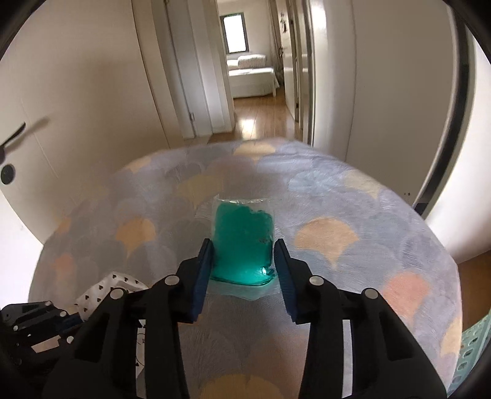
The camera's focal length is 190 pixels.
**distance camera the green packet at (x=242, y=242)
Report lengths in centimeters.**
Approximately 11.8cm

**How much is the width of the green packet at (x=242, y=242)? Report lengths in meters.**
Approximately 0.038m

